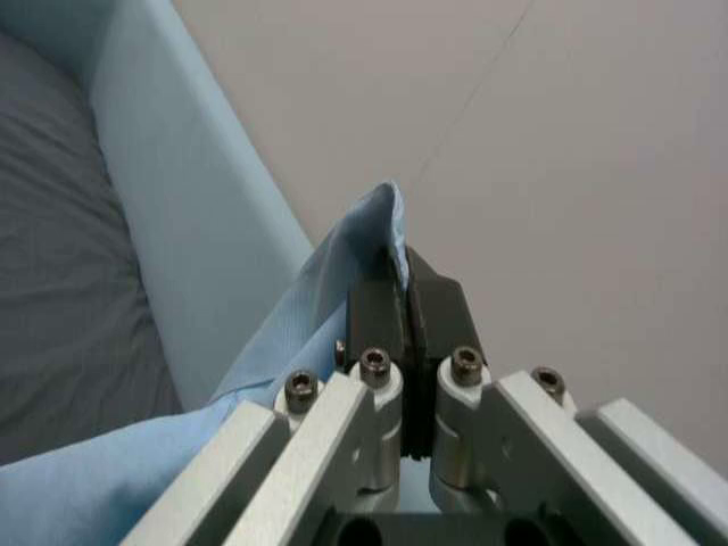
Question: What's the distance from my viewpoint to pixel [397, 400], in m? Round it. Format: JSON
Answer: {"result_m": 0.09}

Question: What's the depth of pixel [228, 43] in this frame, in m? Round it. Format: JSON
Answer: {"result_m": 1.05}

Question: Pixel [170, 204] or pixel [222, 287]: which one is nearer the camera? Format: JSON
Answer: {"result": "pixel [222, 287]"}

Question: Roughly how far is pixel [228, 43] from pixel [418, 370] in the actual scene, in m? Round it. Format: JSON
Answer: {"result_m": 1.15}

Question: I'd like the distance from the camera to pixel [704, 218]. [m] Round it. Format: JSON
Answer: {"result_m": 0.49}

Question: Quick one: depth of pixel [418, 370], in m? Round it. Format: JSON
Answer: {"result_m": 0.10}

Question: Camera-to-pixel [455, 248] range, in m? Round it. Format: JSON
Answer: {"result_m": 0.66}

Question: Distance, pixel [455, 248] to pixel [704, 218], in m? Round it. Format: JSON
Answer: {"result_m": 0.34}

